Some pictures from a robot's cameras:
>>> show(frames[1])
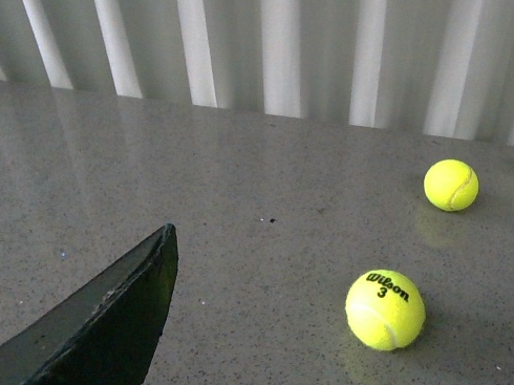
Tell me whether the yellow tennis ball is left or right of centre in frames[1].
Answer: right
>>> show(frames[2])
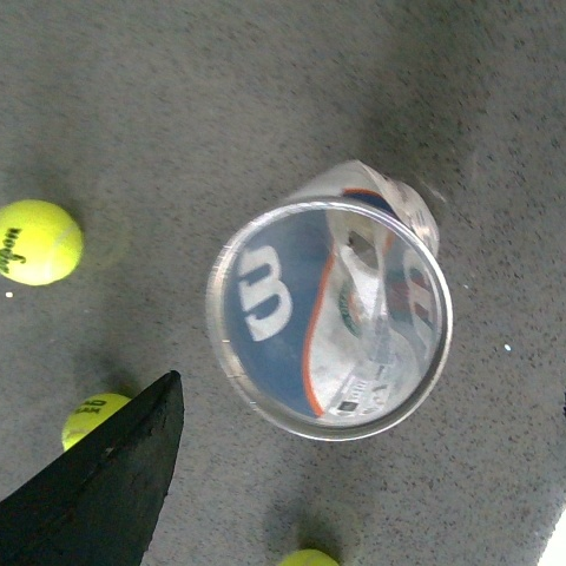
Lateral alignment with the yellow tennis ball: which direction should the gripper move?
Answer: left
